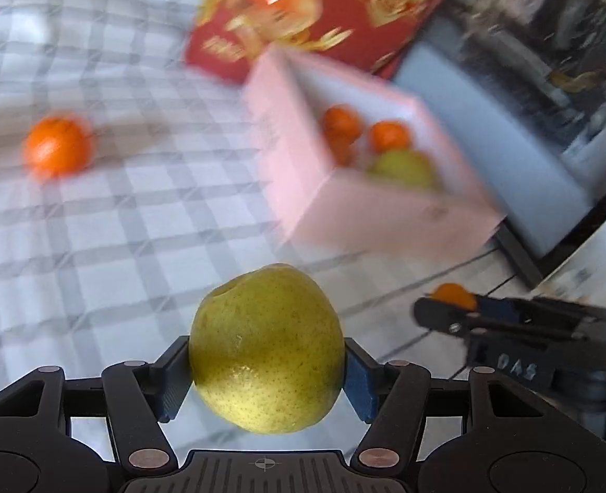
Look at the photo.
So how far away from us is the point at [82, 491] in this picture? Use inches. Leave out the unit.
1.8
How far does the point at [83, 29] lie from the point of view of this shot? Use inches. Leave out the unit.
10.7
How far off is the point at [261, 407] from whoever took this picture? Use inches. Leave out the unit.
4.5
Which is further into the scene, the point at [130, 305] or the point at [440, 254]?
point at [440, 254]
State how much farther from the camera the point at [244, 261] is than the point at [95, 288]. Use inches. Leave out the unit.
2.4
